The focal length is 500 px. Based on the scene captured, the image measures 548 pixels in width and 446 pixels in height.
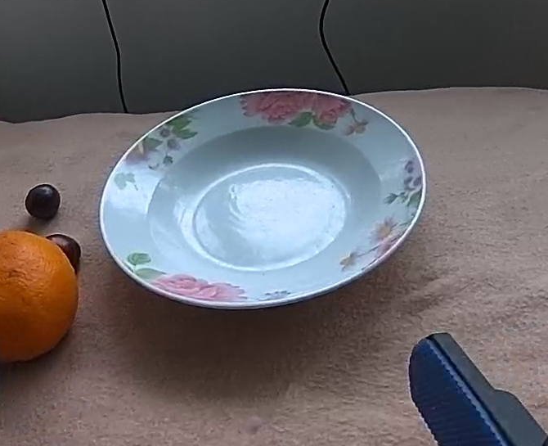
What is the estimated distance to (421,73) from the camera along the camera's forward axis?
0.50 meters

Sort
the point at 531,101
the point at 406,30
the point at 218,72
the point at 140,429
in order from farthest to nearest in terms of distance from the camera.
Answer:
the point at 218,72 > the point at 406,30 > the point at 531,101 > the point at 140,429

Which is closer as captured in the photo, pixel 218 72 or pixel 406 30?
pixel 406 30

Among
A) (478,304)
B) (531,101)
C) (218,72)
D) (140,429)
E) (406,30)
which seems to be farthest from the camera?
(218,72)

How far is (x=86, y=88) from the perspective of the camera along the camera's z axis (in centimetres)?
53.6

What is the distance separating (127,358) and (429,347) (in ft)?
0.56

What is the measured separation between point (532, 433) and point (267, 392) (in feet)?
0.50

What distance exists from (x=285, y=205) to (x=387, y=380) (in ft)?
0.40

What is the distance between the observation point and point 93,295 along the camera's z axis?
0.26 m

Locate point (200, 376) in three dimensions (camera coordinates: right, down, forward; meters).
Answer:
(-0.032, 0.071, 0.224)

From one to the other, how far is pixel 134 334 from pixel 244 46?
13.56 inches

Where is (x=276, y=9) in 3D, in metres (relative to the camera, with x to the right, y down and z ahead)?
(0.006, -0.208, 0.464)

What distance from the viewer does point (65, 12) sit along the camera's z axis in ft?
1.55

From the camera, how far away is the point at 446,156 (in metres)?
0.32

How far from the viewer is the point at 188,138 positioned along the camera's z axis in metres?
0.32

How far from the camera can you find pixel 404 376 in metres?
0.21

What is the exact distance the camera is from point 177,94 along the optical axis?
1.746 ft

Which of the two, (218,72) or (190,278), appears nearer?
(190,278)

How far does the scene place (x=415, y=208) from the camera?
243 millimetres

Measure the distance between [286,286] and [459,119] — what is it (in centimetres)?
20.2

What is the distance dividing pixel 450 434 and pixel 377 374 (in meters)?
0.13

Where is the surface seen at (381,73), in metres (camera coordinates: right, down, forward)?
(0.115, -0.153, 0.503)
